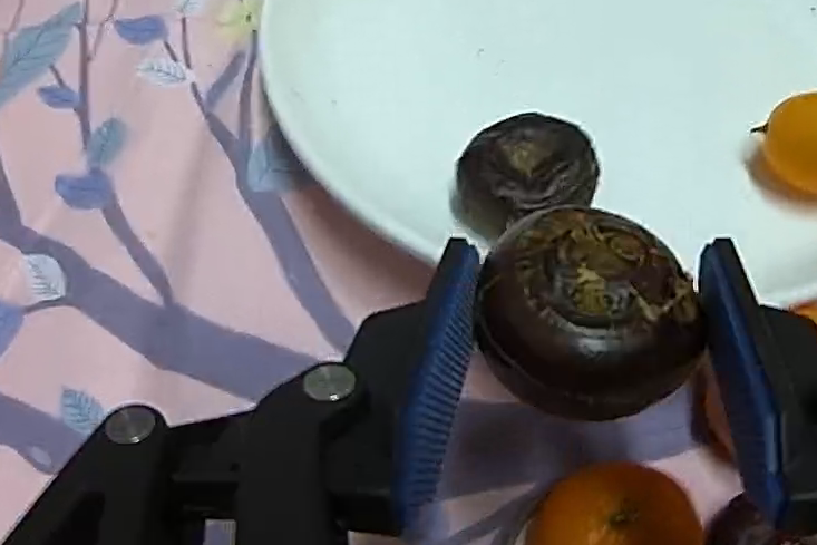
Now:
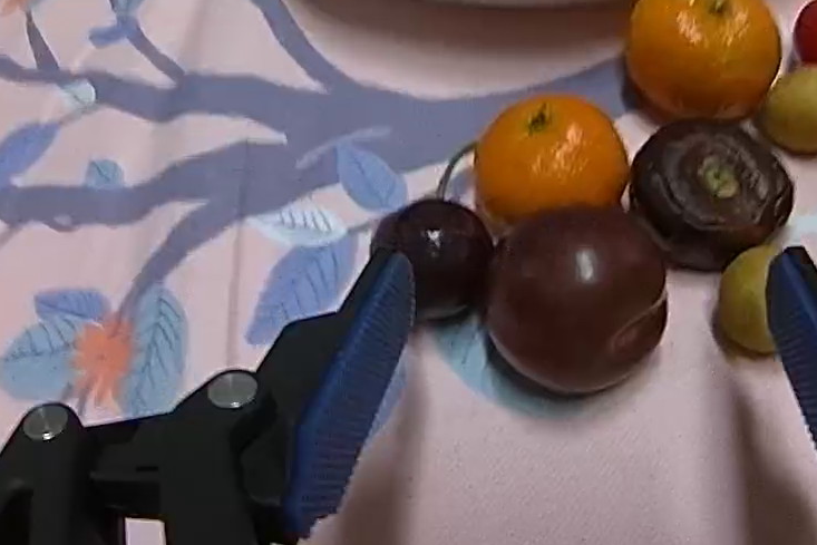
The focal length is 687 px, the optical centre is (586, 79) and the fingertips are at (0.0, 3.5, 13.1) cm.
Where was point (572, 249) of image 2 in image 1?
out of view
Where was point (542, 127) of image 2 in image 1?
[621, 526]
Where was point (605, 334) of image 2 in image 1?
out of view
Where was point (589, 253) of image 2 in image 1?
out of view
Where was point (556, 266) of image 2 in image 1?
out of view
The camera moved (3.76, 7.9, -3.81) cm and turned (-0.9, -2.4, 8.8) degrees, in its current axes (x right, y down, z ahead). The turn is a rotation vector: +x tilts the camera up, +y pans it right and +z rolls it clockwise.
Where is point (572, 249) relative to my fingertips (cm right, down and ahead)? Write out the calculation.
Same point in image 1: out of view, so can't triangulate
Depth ≈ 13.0 cm
Right of the camera = (x - centre x) * depth / focal length = (572 - 586) * 13.0 / 687 = -0.3 cm
Down from the camera = (y - centre y) * depth / focal length = (249 - 79) * 13.0 / 687 = 3.2 cm
From the fingertips = (right, down, depth) - fingertips = (-0.3, 3.2, 13.0) - (0.0, 3.5, 13.1) = (-0.3, -0.3, -0.1) cm
Between the fingers? yes
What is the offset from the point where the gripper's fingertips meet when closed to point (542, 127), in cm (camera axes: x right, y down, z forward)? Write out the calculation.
Same point in image 1: (621, 526)
Lens distortion: too large to triangulate
Depth ≈ 16.3 cm
Right of the camera = (x - centre x) * depth / focal length = (542 - 586) * 16.3 / 687 = -1.0 cm
Down from the camera = (y - centre y) * depth / focal length = (127 - 79) * 16.3 / 687 = 1.1 cm
From the fingertips = (right, down, depth) - fingertips = (-1.0, 1.1, 16.3) - (0.0, 3.5, 13.1) = (-1.0, -2.4, 3.2) cm
Between the fingers? no
